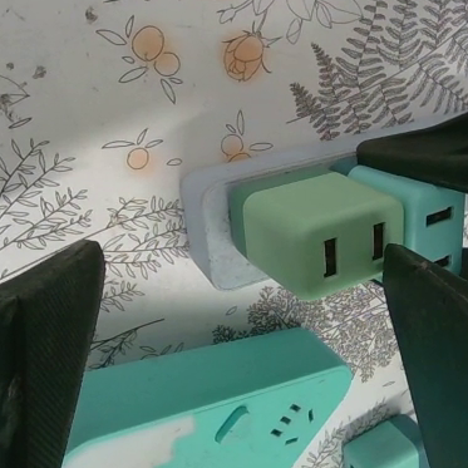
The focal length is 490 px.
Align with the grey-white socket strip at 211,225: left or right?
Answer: left
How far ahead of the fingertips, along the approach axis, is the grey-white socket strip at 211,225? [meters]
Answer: 0.022 m
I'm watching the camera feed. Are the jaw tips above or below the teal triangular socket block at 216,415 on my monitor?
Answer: above
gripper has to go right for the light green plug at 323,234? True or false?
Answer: true
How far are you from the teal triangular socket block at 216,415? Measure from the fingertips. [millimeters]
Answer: 69 mm
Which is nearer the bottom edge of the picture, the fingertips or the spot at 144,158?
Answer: the fingertips
